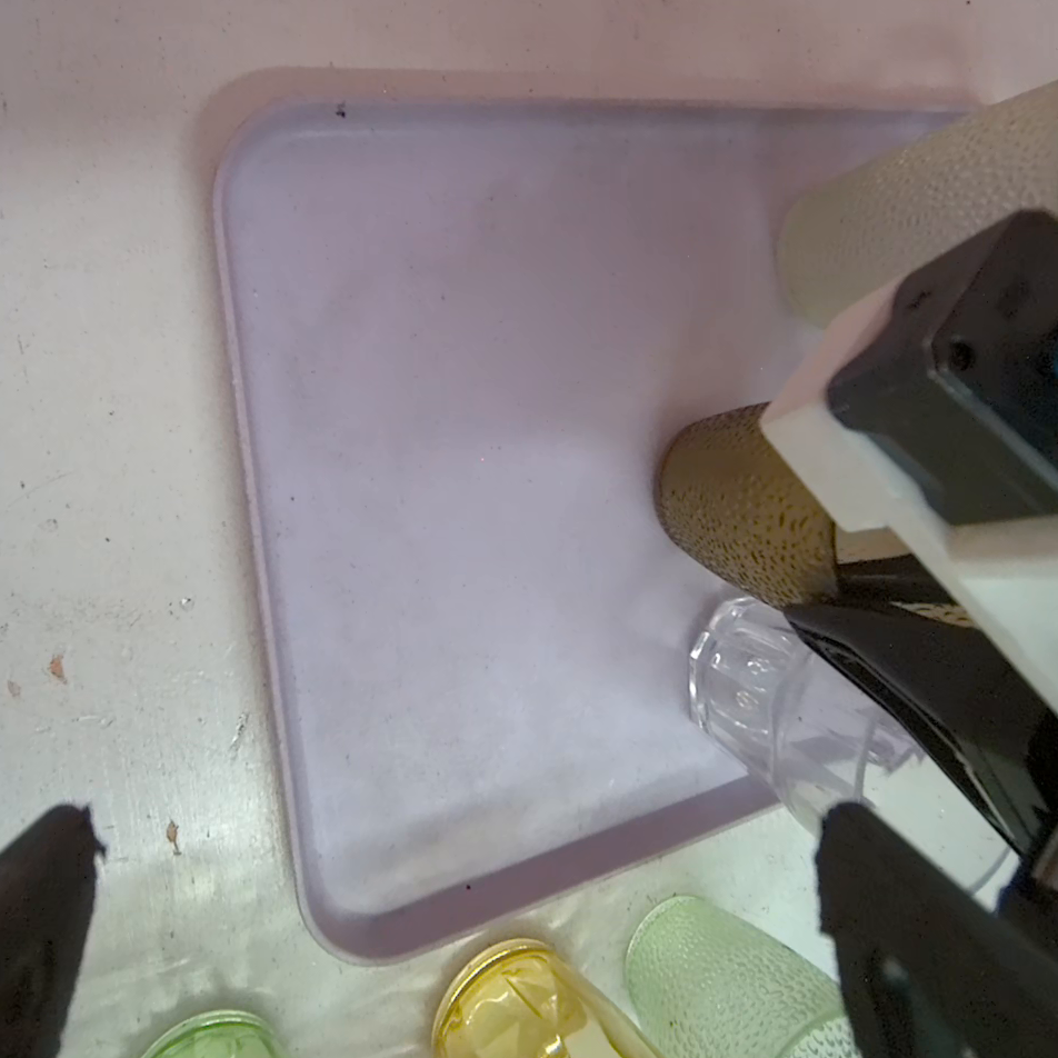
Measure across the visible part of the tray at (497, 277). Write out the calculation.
True span ~ 27.5 cm
Edge pixels: (577, 884), (582, 104)
Span in the image = sqrt((582 - 577)**2 + (884 - 104)**2) = 780 px
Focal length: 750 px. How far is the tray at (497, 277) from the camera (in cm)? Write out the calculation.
Distance = focal length * true span / span in the image = 750 * 27.5 / 780 = 26.4 cm
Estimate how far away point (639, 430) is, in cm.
28.9
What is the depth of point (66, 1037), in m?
0.23
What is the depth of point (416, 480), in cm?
25.7
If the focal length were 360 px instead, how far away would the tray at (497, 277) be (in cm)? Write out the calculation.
Distance = focal length * true span / span in the image = 360 * 27.5 / 780 = 12.7 cm
